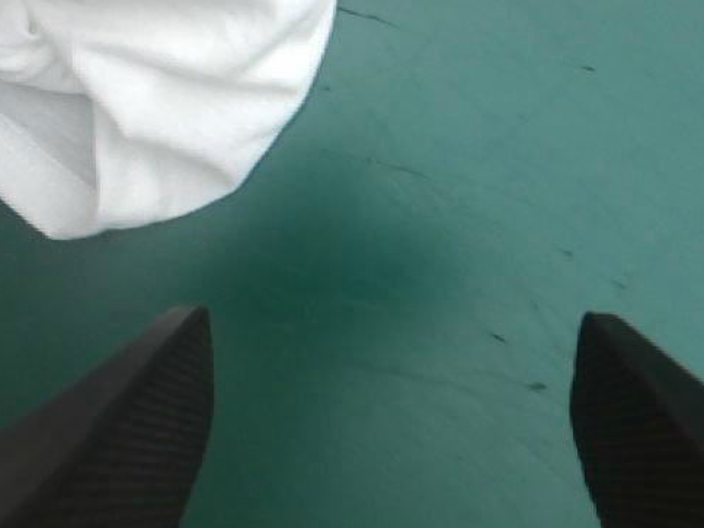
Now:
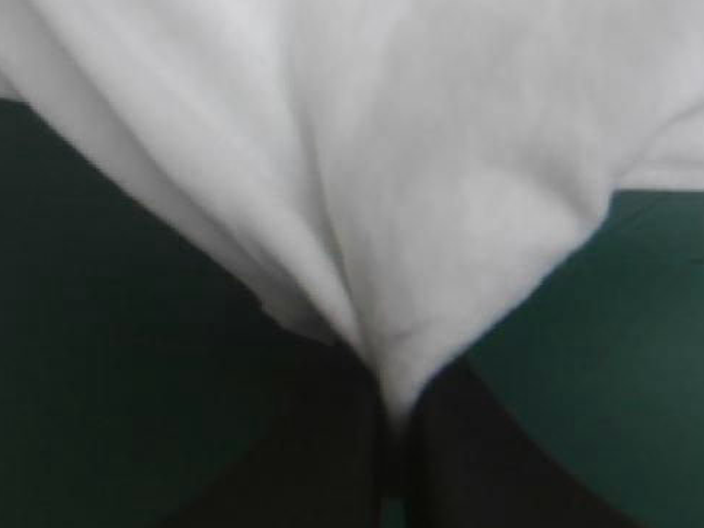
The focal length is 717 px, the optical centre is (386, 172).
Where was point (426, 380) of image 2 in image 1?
on the gripper
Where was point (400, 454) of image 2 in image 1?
on the gripper
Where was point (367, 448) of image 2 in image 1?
on the gripper
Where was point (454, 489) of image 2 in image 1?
on the gripper
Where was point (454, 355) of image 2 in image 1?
on the gripper
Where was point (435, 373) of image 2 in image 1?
on the gripper
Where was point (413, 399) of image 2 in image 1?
on the gripper
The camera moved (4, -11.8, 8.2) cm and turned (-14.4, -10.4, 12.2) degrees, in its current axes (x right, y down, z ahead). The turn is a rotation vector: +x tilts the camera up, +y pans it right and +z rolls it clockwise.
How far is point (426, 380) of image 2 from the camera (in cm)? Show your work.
In image 1: it moves with the camera, so can't triangulate
Depth ~ 9.4 cm
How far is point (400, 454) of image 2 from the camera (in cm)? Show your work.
In image 1: it moves with the camera, so can't triangulate
Depth ~ 10.4 cm
